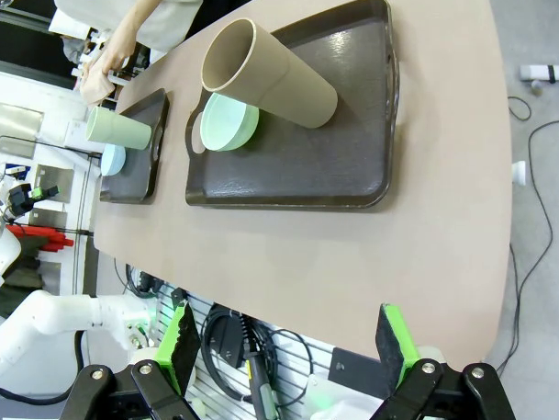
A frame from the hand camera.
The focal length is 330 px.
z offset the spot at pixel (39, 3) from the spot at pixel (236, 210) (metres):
2.28
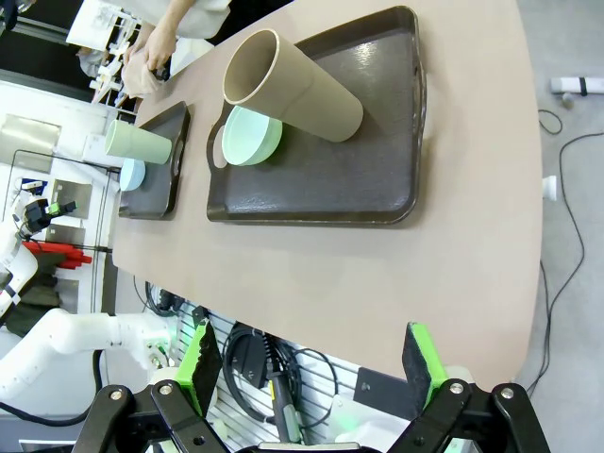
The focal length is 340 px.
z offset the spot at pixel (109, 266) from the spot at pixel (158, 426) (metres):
3.58
